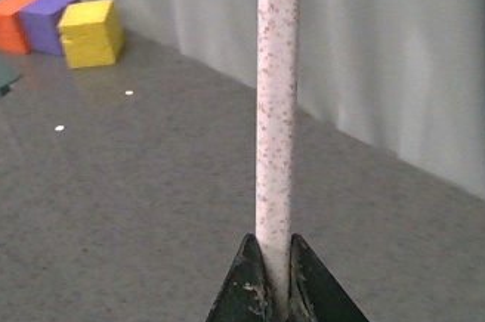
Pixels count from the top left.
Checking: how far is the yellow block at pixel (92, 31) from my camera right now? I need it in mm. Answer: 724 millimeters
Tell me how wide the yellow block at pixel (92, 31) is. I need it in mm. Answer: 77 millimeters
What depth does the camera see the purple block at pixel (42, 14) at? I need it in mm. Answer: 764 millimeters
